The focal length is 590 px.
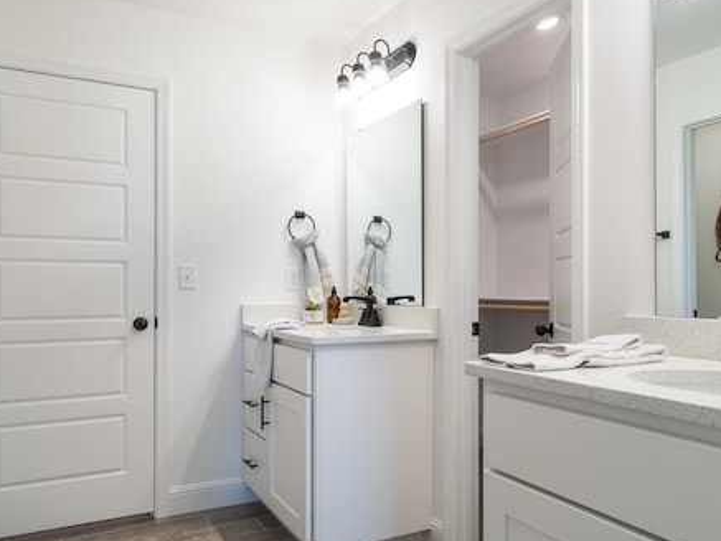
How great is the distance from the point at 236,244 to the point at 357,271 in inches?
24.9

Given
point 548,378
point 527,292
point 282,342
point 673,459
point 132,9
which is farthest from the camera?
point 527,292

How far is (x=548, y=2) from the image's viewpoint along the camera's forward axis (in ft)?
6.35

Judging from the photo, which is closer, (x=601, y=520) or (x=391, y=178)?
(x=601, y=520)

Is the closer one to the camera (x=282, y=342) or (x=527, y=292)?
(x=282, y=342)

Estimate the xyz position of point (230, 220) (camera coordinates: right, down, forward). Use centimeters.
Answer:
(-66, -26, 303)

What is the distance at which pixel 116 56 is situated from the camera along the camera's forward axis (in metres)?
2.85

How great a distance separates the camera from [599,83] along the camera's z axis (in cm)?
174

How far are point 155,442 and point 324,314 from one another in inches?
39.9

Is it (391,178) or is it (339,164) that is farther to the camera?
(339,164)

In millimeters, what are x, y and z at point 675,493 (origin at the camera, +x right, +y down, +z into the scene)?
(512, 363, 929)

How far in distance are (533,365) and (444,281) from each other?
115 centimetres

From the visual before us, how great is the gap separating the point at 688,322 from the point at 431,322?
1.13 meters

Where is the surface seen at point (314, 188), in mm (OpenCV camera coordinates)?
(-249, -444, 3218)

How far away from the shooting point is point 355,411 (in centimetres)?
223

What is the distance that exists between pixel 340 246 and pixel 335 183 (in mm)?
349

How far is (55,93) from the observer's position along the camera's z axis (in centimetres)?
273

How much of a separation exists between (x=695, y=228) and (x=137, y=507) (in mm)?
2631

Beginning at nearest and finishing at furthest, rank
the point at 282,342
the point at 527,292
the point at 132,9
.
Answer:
1. the point at 282,342
2. the point at 132,9
3. the point at 527,292

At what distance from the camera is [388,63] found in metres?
2.79

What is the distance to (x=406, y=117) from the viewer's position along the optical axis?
8.77ft

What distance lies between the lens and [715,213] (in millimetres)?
1467

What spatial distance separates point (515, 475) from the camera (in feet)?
4.16
